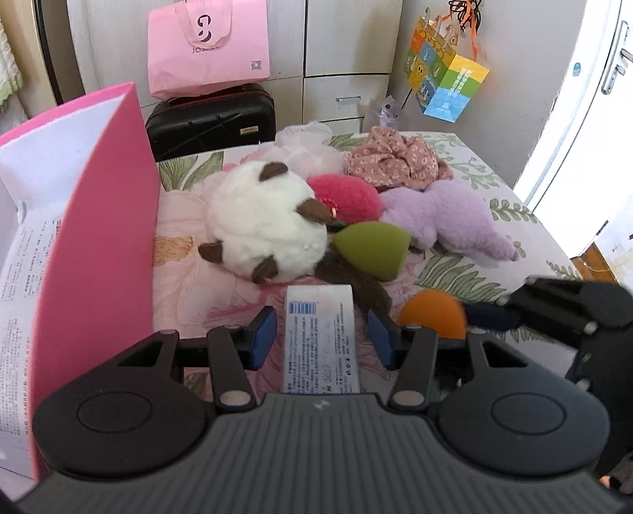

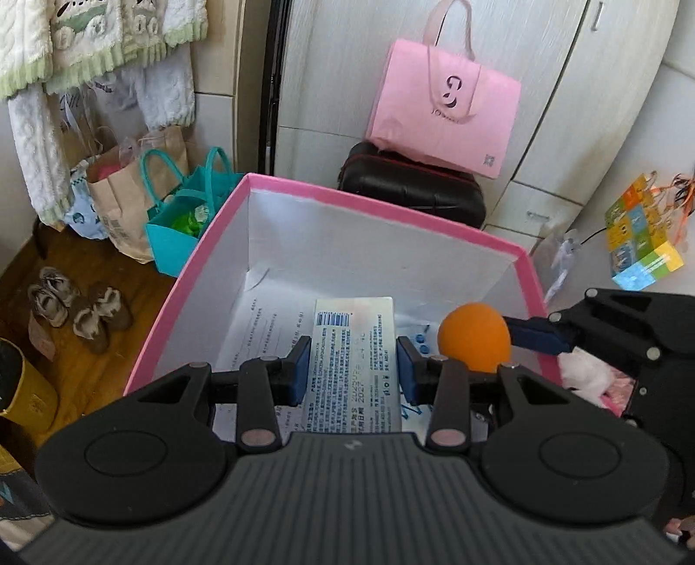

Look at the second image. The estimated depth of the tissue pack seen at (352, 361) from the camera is 5 in.
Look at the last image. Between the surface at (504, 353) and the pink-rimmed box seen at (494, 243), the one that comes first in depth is the surface at (504, 353).
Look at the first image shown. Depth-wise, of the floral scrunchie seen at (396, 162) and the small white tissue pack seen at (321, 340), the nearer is the small white tissue pack.
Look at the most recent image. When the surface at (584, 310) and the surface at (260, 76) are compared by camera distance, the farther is the surface at (260, 76).
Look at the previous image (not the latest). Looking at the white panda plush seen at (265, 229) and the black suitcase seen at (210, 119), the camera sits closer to the white panda plush.
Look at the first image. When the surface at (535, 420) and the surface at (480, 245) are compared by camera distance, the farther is the surface at (480, 245).
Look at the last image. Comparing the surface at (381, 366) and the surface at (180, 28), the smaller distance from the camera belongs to the surface at (381, 366).
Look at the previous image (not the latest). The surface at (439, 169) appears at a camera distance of 11 in.
